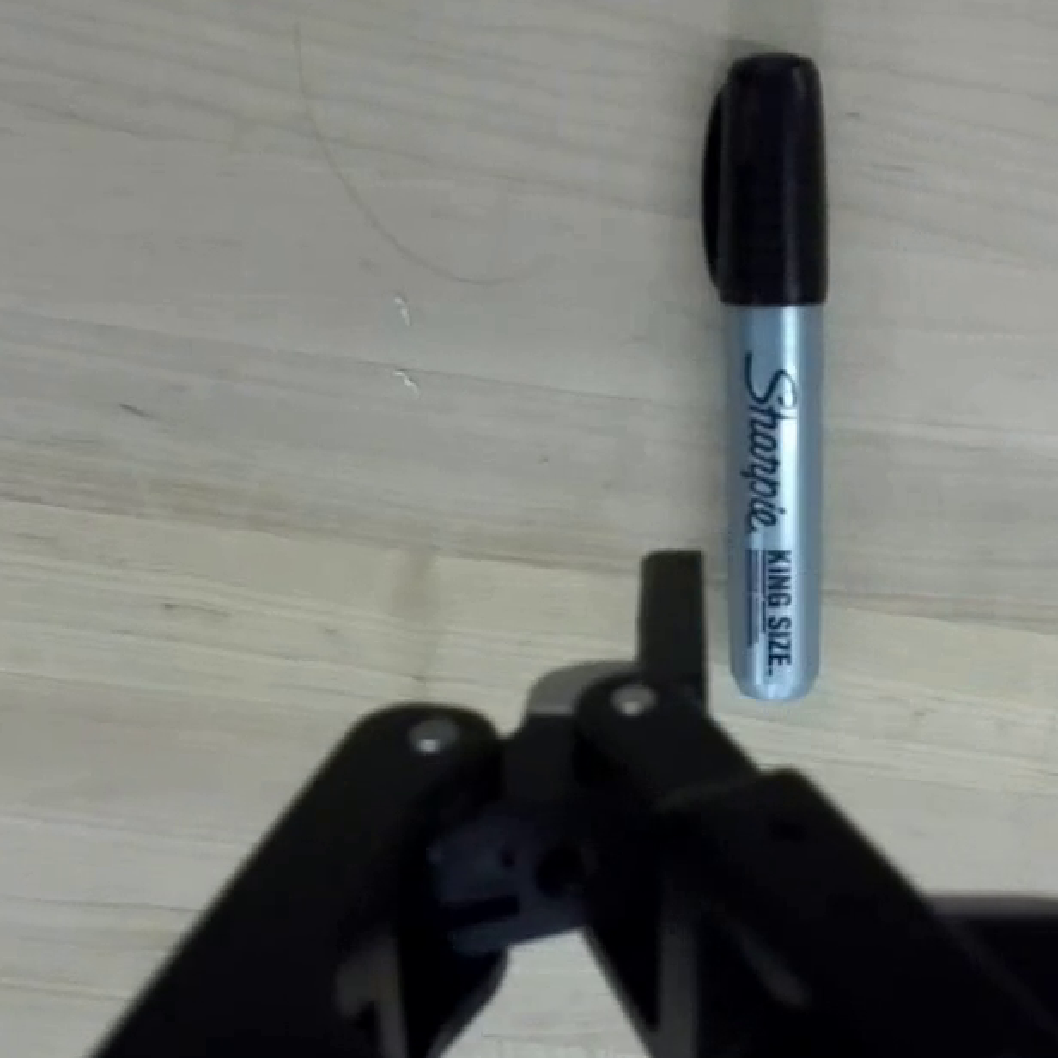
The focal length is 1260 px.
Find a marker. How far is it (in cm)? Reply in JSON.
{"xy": [777, 375], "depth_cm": 26.9}
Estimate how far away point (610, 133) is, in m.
0.271
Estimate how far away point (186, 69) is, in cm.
26.5
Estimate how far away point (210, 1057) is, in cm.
7.9
